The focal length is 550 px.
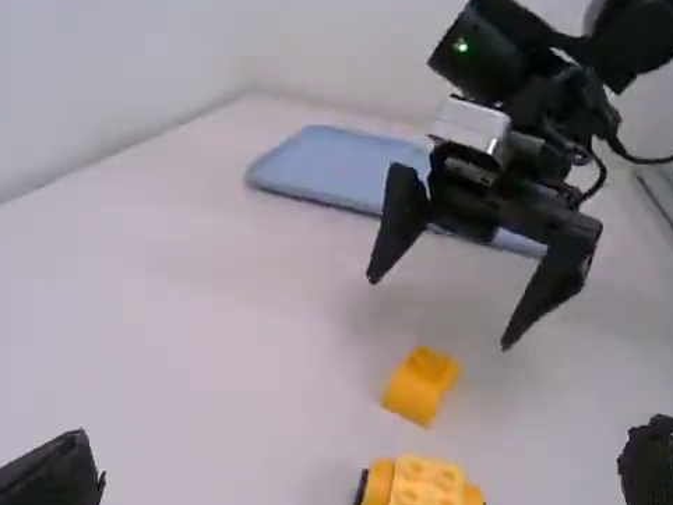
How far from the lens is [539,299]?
0.310m

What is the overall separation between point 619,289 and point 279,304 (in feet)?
1.104

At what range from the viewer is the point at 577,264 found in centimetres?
30.6

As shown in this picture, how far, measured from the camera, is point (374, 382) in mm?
358

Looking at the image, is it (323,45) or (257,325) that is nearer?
(257,325)

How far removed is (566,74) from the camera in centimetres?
34.8

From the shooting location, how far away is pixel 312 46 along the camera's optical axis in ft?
3.065

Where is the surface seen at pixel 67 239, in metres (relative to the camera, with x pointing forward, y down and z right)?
(0.472, -0.011, -0.229)

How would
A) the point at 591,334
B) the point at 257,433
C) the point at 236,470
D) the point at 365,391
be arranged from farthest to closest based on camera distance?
1. the point at 591,334
2. the point at 365,391
3. the point at 257,433
4. the point at 236,470

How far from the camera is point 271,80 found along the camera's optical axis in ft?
3.222

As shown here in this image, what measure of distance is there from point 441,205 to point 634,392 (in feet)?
0.642

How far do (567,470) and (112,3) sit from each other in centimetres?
63.9

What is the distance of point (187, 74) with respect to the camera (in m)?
0.807

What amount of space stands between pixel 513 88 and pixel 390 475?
26.3 cm

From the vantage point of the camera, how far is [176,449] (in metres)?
0.291

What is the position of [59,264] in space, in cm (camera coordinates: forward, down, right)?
(43.6, 0.9, -21.8)

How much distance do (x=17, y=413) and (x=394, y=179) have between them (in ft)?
0.852

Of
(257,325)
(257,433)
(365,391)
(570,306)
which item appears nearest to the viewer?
(257,433)

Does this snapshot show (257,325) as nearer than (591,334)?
Yes

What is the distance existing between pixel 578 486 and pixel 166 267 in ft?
1.108

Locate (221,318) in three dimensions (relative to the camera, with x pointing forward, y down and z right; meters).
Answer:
(0.400, 0.048, -0.083)

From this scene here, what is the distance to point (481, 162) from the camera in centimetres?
34.5

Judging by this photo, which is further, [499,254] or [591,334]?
[499,254]
